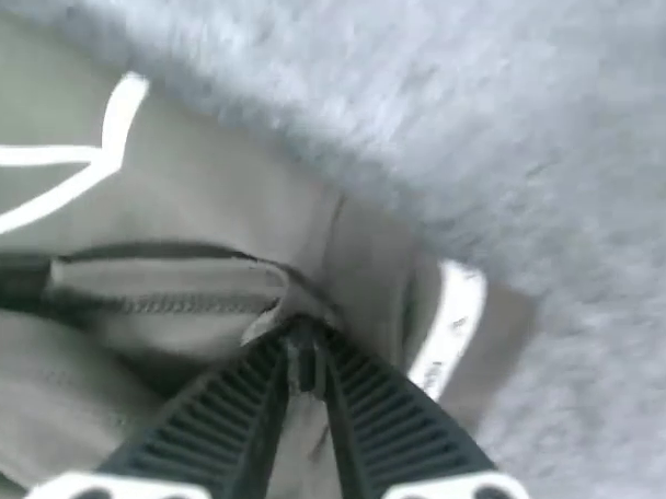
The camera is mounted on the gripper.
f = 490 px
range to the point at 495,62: 4.5 in
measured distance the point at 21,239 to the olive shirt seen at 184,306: 1.6 in
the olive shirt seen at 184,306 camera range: 4.9 in
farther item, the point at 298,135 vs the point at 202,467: The point at 298,135
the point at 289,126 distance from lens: 4.7 in
